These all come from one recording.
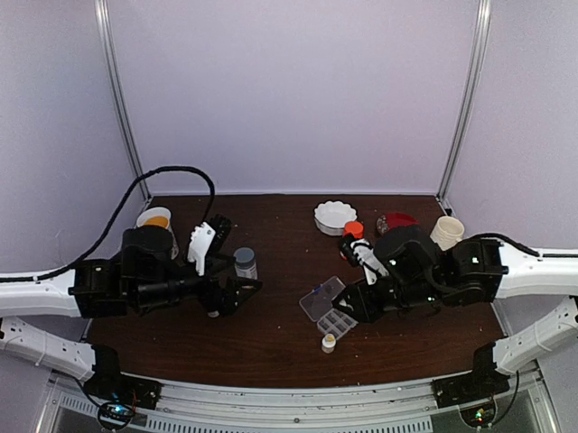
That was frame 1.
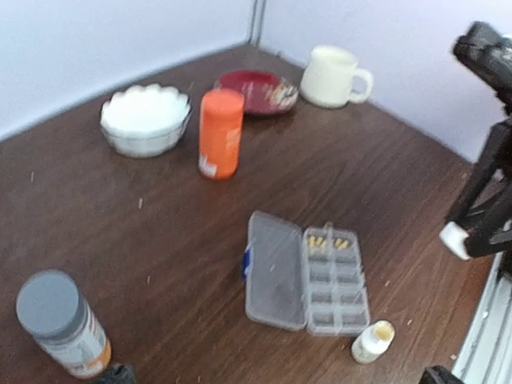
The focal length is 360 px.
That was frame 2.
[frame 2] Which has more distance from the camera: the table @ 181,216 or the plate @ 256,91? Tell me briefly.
The plate sits farther back.
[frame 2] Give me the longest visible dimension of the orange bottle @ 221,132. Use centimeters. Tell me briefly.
It's 12 centimeters long.
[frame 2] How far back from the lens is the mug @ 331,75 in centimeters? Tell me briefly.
It's 62 centimeters away.
